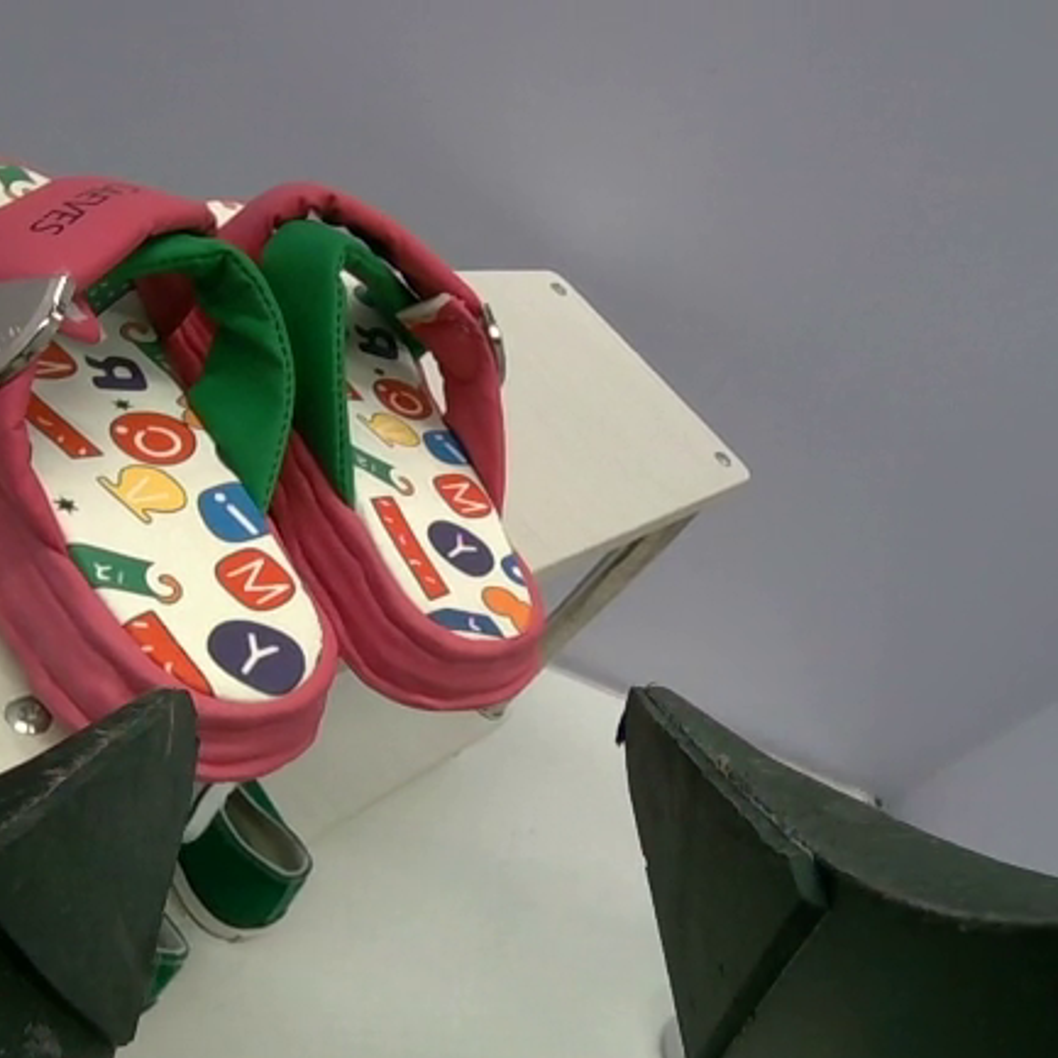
Does a band rising from the image's bottom edge touch the green sneaker at (240, 873) before it touches the flip-flop at (94, 494)? yes
After setting the jaws for the flip-flop at (94, 494) and then reaching for the green sneaker at (240, 873), is the jaw gap too narrow or too wide? too wide
If I push the green sneaker at (240, 873) from its left side, will it move toward the centre or away from the centre of the photo? toward the centre
Held at the same distance in front of a wrist camera, which would block more of the view, the flip-flop at (94, 494) or the green sneaker at (240, 873)? the flip-flop
After a pan to centre the flip-flop at (94, 494) that goes twice as far as needed, on which side of centre does the flip-flop at (94, 494) end up, left or right? right
If a second camera were placed far out along the first camera's view direction, facing back at it, which object would it see as more distant, the green sneaker at (240, 873) or the flip-flop at (94, 494)? the flip-flop
